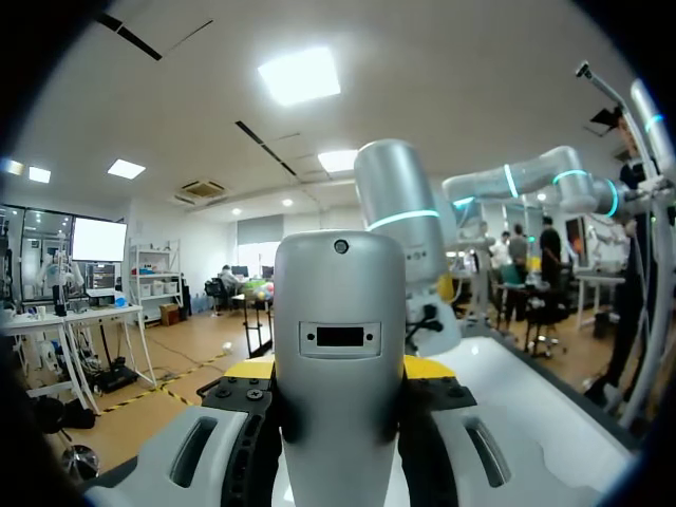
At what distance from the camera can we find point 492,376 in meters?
0.347

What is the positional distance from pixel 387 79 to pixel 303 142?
1.420 metres

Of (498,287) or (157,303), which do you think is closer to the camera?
(498,287)

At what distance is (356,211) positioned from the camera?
5.190 meters

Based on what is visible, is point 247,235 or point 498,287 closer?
point 498,287

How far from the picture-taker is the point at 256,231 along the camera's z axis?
5457mm

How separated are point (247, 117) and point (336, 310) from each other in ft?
8.502

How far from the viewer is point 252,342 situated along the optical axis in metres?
2.600

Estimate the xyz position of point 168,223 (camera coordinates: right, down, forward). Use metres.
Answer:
(-3.811, -0.827, 3.738)

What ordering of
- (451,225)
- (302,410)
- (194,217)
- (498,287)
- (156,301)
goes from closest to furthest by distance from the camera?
(302,410), (451,225), (498,287), (156,301), (194,217)

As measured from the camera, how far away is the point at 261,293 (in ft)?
6.811

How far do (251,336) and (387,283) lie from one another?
3234 mm

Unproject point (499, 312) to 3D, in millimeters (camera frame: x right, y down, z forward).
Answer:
(1823, 596, 2116)

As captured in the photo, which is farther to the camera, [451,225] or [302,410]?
[451,225]

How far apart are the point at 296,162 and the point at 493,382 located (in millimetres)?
3474

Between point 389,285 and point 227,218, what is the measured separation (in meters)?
6.020

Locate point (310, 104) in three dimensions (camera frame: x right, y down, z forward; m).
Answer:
(-0.336, -1.587, 1.837)

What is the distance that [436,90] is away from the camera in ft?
5.152

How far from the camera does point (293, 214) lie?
211.96 inches

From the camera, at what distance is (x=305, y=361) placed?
0.234 feet

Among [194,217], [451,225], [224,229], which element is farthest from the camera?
[224,229]

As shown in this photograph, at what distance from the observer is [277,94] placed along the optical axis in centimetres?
151.6
